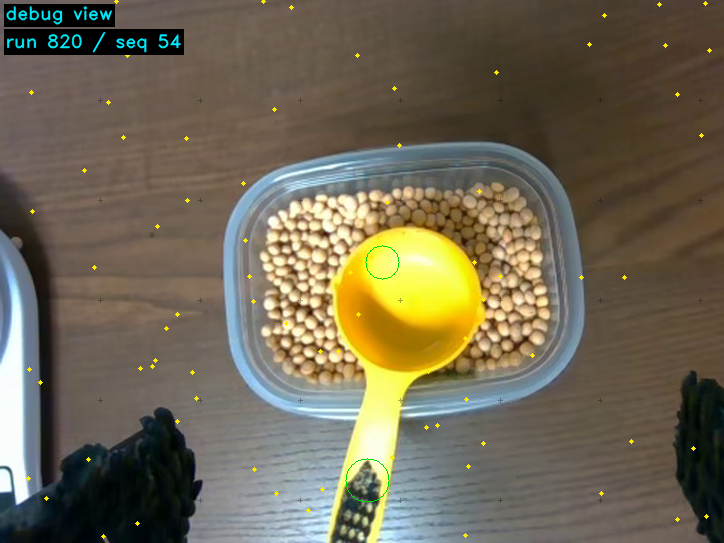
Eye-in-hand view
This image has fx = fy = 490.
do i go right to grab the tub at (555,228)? yes
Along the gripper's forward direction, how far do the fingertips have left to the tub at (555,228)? 13.7 centimeters
